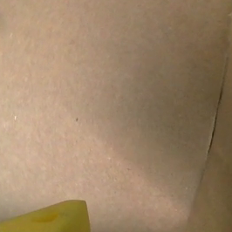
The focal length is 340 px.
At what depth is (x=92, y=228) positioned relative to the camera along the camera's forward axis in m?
0.135

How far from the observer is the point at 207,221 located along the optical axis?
4.38 inches

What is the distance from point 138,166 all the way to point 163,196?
14 mm

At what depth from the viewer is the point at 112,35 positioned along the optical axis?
116 mm

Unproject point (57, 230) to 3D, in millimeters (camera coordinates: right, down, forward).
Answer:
(-12, 24, 78)

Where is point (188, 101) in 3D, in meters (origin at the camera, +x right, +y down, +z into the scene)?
(0.025, -0.005, 0.117)

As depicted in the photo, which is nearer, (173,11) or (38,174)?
(173,11)

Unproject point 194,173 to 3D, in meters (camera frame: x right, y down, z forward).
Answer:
(0.028, 0.020, 0.121)

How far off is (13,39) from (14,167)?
0.155ft

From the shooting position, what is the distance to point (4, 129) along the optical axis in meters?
0.132

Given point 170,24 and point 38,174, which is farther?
point 38,174

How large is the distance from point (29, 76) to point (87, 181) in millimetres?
43

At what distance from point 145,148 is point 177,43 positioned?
0.127ft

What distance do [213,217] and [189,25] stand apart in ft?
0.208

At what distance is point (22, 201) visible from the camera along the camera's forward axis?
0.139 m

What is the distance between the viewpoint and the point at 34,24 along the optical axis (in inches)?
4.70

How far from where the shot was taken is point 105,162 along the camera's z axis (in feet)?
0.417

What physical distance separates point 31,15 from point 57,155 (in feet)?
0.165

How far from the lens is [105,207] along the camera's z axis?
0.131 meters

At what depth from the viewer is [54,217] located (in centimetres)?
8.4
